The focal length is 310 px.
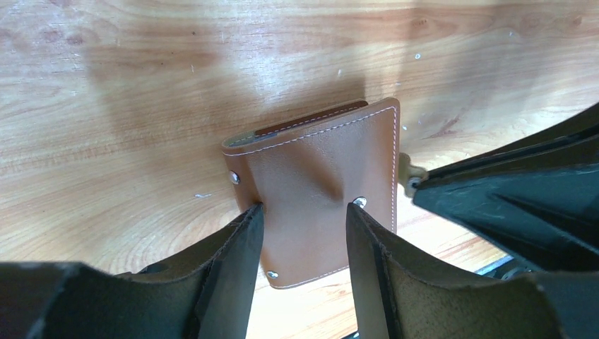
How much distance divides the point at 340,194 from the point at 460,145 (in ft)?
0.358

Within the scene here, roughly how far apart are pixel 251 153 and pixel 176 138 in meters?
0.030

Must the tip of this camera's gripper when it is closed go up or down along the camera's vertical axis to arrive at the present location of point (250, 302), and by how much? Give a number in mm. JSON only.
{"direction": "down", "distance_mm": 34}

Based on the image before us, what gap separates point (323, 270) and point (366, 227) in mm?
86

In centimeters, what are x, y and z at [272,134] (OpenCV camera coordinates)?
(-1.4, -1.7, 13.3)

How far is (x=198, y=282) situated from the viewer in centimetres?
6.1

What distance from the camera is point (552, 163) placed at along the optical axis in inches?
4.78

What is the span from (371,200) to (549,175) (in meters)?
0.076

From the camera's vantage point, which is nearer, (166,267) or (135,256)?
(166,267)

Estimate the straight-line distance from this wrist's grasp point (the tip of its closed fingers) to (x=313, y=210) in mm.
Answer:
8

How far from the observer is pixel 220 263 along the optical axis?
3.01 inches

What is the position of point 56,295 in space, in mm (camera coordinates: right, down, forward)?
(-26, 13, 31)

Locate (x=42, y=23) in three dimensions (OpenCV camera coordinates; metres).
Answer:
(-0.077, -0.044, 0.088)

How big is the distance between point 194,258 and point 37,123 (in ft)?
0.242

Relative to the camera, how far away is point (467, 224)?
0.154 meters

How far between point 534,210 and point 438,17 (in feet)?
0.330

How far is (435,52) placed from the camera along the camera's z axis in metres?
0.158

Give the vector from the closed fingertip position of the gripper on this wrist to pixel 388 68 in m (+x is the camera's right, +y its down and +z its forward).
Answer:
(0.042, -0.069, 0.001)

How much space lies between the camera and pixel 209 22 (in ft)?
0.350

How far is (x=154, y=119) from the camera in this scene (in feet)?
0.378

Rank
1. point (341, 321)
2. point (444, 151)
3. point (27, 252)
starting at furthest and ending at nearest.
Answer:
point (341, 321), point (444, 151), point (27, 252)

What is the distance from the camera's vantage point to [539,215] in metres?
0.132

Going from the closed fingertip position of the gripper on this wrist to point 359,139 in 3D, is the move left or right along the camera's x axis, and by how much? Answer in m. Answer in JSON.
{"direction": "right", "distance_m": 0.027}

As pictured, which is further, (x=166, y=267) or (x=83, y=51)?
(x=83, y=51)

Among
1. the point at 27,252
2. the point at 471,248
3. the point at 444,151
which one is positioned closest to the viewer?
the point at 27,252

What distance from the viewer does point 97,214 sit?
12.4 centimetres

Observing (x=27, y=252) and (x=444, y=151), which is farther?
(x=444, y=151)
